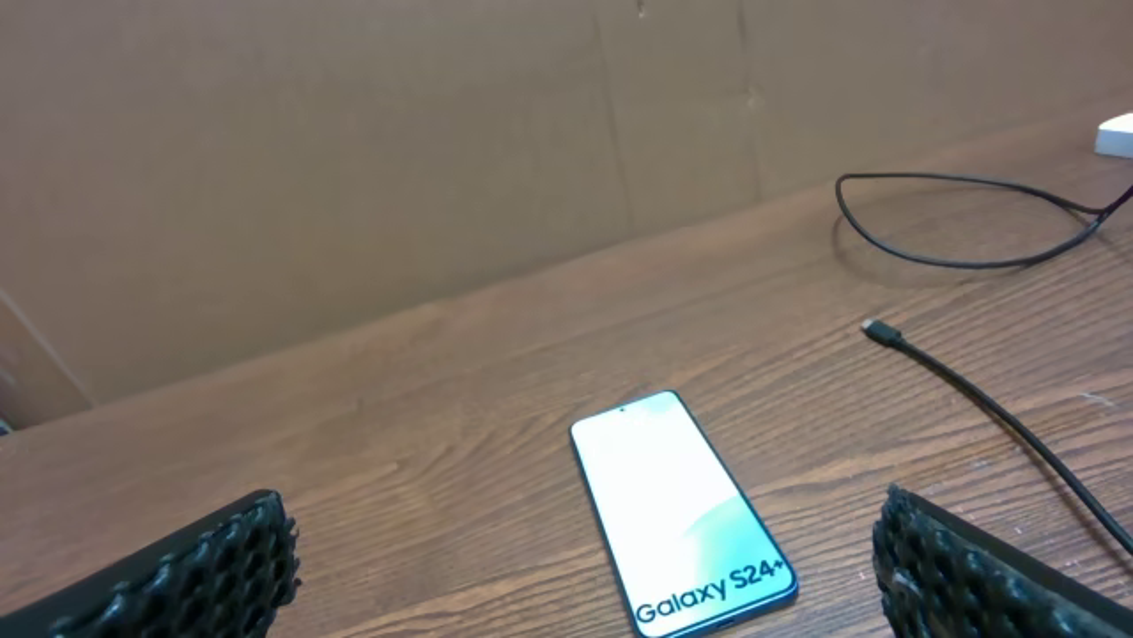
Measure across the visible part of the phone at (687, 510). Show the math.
Real span ≈ 7.3 cm
Opposite edges: (606, 538), (740, 492)
Span in pixels = √((740 − 606)² + (538 − 492)²) = 142 px
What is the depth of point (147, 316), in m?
0.612
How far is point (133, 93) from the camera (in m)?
0.514
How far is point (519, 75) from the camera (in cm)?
55.1
